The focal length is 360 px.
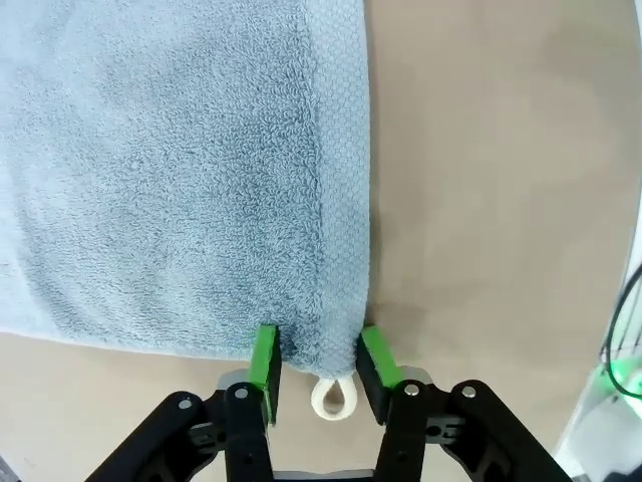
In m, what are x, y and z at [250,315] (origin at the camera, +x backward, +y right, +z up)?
(-0.153, -0.030, -0.029)

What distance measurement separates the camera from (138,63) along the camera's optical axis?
0.384 ft

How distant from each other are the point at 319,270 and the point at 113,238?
93 millimetres

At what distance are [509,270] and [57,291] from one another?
0.727ft

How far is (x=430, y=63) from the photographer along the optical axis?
0.364 ft

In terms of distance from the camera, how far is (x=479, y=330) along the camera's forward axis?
0.482 ft

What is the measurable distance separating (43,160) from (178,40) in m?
0.09

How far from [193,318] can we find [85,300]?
6.4 centimetres

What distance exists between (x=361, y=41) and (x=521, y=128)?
0.215 feet

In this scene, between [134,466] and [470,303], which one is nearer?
[134,466]

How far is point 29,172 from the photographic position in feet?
0.45

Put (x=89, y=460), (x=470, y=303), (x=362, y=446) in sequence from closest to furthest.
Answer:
(x=470, y=303), (x=362, y=446), (x=89, y=460)

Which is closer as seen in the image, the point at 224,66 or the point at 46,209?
the point at 224,66

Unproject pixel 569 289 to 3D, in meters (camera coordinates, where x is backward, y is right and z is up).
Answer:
(-0.136, 0.112, -0.018)

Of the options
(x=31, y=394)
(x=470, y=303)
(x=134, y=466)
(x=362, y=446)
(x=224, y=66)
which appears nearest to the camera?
(x=134, y=466)

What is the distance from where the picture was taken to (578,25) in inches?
3.79

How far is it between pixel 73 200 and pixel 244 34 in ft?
0.35

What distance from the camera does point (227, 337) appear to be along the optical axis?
0.520 feet

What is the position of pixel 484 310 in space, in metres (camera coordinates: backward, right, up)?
(-0.143, 0.070, -0.026)

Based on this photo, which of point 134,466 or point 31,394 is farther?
point 31,394

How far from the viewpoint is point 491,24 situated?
0.337 feet

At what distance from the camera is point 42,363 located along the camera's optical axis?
7.31 inches

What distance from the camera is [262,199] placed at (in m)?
0.13
